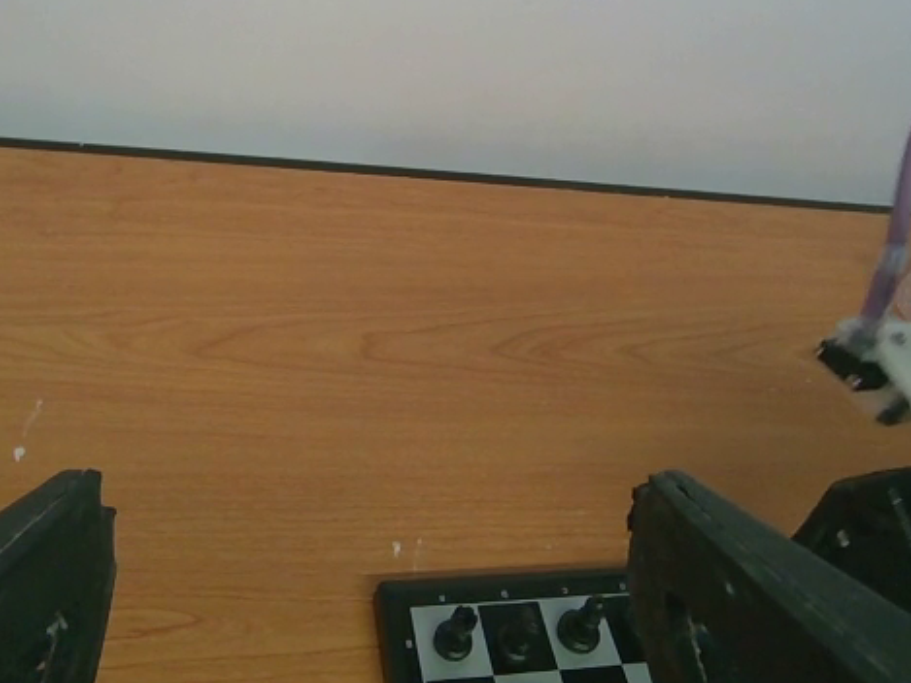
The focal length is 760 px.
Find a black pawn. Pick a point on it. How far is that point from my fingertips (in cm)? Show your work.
Where the fingertips would meet: pixel (373, 522), depth: about 9.5 cm
Black pawn: pixel (453, 635), depth: about 34.6 cm
Forward = object depth - fingertip depth = 34.6 - 9.5 = 25.1 cm
Right of the fingertips: about 4.0 cm
Down from the fingertips: about 14.4 cm
Distance = sqrt(forward^2 + right^2 + down^2) = sqrt(25.1^2 + 4.0^2 + 14.4^2) = 29.2 cm
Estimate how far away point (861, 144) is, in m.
0.740
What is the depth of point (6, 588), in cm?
7.5
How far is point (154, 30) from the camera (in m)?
0.596
